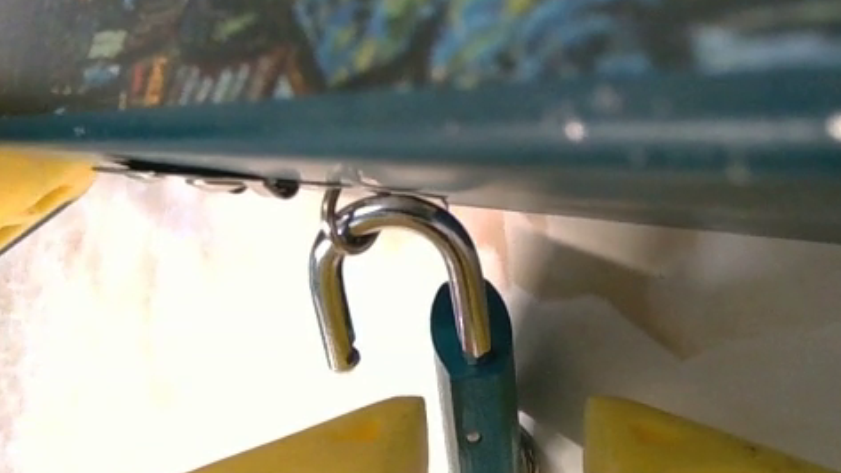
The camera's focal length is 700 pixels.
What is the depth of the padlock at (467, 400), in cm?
9.5
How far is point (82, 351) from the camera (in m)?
0.259
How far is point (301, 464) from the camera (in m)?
0.071
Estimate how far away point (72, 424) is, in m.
0.254
